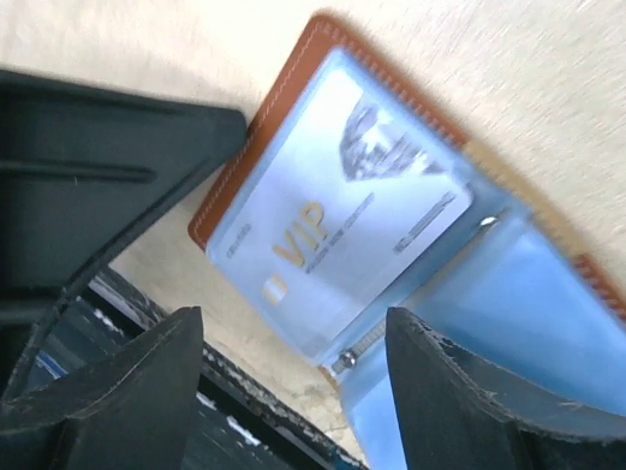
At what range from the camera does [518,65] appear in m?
0.136

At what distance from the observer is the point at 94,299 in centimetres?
27.2

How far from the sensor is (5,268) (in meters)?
0.132

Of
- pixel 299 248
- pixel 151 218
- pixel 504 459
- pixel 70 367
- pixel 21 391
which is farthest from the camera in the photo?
pixel 70 367

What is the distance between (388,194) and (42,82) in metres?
0.098

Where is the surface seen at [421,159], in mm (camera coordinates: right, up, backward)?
(29, 21, -144)

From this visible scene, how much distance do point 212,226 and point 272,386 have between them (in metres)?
0.074

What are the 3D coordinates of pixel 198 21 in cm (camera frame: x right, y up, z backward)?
(-4.1, 7.6, -18.3)

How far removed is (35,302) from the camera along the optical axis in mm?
133

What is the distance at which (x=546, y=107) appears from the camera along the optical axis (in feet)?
0.447

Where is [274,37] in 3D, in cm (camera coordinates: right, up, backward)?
(-1.3, 6.4, -17.0)

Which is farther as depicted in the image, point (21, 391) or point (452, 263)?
point (452, 263)

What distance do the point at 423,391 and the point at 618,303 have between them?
0.230 feet

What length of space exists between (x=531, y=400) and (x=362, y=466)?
0.483ft

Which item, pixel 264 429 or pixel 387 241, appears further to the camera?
pixel 264 429

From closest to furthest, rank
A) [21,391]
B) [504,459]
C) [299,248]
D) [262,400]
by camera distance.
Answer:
[504,459], [21,391], [299,248], [262,400]

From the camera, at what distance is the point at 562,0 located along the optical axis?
0.417 ft

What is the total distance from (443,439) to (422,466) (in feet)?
0.063

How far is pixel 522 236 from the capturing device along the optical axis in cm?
13.7

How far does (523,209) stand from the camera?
5.60 inches

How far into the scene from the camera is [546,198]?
143 mm

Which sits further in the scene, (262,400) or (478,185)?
(262,400)

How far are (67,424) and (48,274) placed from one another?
3.41 inches
